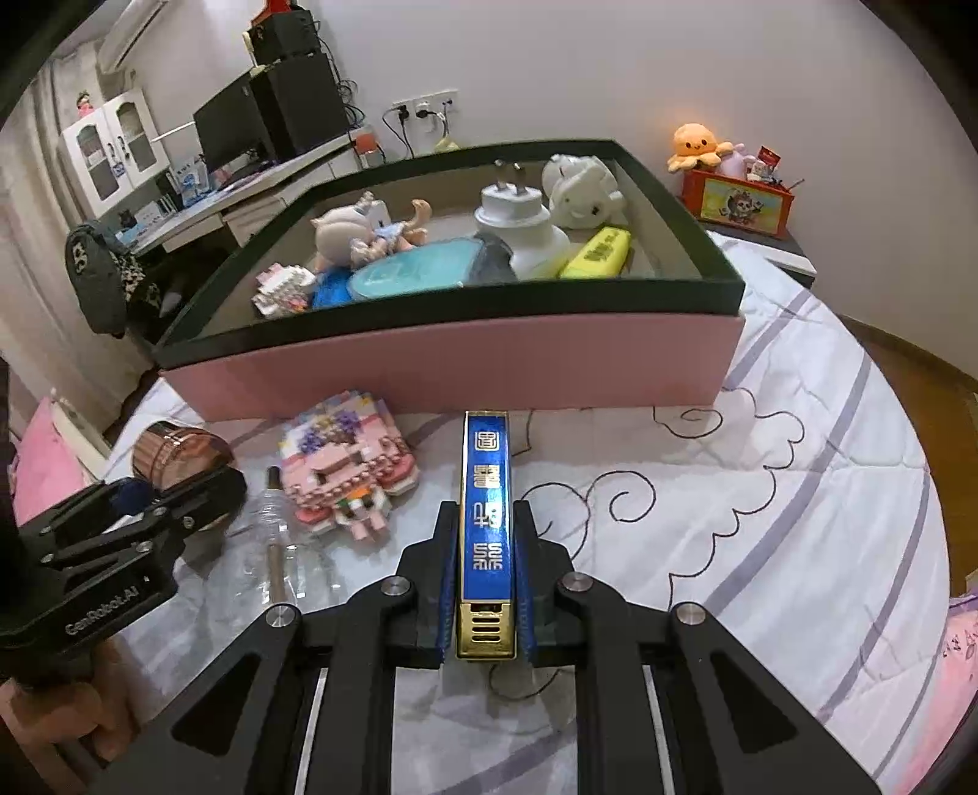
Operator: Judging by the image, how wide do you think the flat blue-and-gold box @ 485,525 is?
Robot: ~1.4 cm
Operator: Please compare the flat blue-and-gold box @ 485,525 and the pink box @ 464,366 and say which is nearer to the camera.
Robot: the flat blue-and-gold box
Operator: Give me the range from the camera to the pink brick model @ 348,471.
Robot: ~12.8 cm
